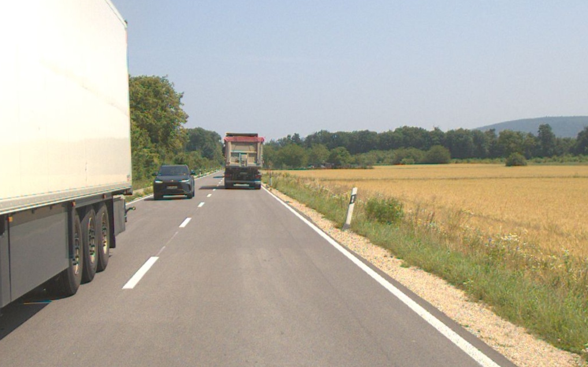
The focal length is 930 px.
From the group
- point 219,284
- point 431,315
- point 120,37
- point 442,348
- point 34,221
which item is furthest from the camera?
point 120,37

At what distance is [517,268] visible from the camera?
525 inches

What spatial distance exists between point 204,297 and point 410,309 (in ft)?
7.97

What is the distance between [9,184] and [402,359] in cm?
344

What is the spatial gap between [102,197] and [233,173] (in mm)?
49045

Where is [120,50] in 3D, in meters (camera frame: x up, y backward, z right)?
(2.09, -15.23, -2.86)

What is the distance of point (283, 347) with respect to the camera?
8027 millimetres

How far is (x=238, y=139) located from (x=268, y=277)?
161ft

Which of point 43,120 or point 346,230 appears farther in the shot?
point 346,230

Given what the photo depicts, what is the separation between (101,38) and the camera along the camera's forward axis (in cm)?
1324

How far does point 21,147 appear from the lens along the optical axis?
7.83m

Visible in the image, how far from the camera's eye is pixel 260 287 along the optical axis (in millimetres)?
11950

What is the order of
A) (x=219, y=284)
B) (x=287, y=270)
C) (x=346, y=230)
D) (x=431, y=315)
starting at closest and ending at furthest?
(x=431, y=315)
(x=219, y=284)
(x=287, y=270)
(x=346, y=230)

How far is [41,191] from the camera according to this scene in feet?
28.5

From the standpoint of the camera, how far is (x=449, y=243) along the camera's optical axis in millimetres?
18196

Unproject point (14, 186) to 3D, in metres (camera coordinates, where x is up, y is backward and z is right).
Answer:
(-0.02, -7.58, -2.29)

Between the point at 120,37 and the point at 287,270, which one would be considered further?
the point at 120,37

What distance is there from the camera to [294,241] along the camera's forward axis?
63.6 ft

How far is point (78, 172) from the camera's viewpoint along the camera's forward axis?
35.4 feet

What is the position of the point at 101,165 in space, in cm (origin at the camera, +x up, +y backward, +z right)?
(24, -1279, -265)

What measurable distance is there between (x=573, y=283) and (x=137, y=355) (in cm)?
663

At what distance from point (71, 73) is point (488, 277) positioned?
5864 mm

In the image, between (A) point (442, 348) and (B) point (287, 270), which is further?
(B) point (287, 270)
